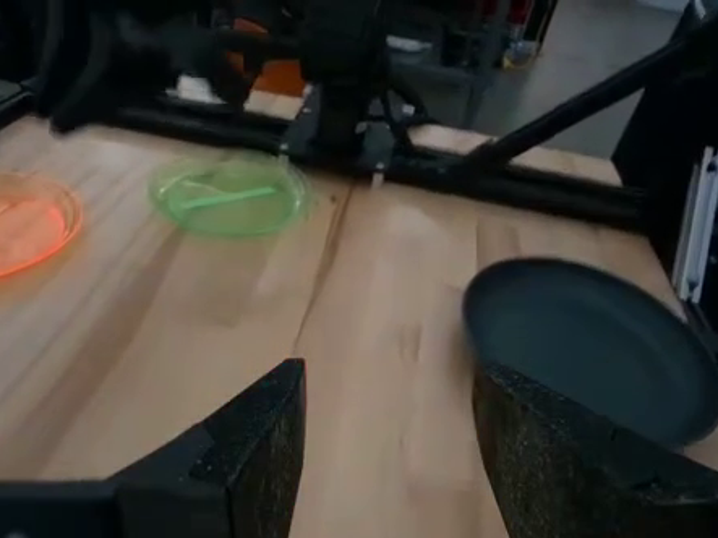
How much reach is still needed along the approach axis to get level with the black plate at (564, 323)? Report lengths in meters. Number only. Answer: 0.313
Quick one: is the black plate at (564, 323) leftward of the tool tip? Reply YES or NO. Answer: NO
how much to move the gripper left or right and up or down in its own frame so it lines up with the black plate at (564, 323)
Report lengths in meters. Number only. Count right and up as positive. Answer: 0.170, -0.117
